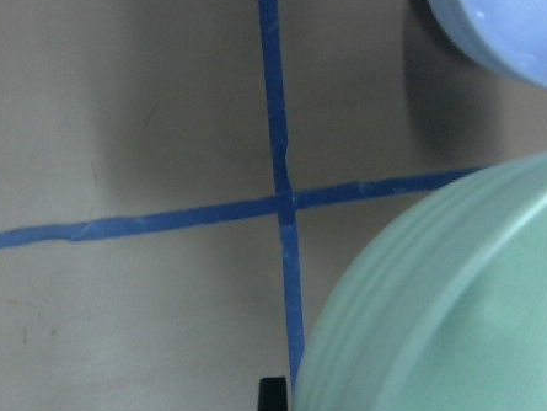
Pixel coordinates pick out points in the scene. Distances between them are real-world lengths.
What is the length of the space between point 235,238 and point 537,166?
208mm

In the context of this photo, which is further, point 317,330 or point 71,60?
point 71,60

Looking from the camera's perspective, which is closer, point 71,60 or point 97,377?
point 71,60

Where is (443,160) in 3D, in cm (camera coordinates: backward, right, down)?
(-34.0, 10.0, -2.6)

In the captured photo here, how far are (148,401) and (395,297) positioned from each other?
0.24 meters

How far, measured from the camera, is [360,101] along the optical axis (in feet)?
1.06

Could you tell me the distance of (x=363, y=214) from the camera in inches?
13.10

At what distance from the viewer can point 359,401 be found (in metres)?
0.11

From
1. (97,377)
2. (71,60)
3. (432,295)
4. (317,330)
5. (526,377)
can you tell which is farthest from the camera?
(97,377)

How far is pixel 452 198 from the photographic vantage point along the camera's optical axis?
136mm

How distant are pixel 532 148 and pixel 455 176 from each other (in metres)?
0.06

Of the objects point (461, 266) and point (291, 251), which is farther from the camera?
point (291, 251)

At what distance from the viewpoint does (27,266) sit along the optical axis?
29.6 centimetres

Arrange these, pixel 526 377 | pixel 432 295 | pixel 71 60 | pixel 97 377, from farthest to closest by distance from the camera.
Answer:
pixel 97 377, pixel 71 60, pixel 526 377, pixel 432 295

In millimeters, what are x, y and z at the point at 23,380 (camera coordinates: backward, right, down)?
(-304, -135, 95)

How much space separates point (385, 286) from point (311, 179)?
0.667 feet

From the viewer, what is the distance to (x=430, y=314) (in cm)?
10.6

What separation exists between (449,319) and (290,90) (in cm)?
17.9

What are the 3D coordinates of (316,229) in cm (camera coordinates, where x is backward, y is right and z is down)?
(-32.9, 2.5, 1.4)

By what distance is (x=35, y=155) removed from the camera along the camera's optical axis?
0.29 m

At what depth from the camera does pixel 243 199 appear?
0.32 meters

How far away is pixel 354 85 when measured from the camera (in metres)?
0.32
